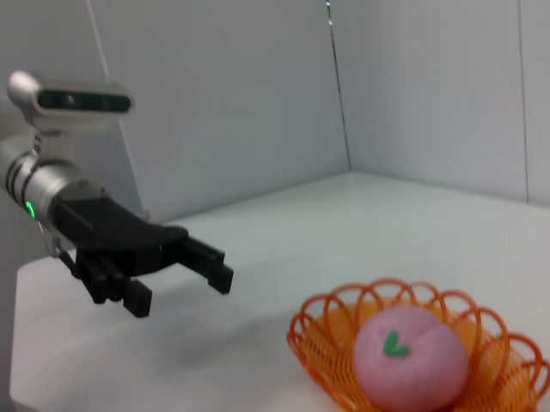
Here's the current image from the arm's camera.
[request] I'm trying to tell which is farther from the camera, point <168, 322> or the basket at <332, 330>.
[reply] Point <168, 322>
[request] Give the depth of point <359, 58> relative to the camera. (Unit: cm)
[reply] 89.4 centimeters
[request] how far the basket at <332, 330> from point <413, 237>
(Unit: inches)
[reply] 10.0 inches
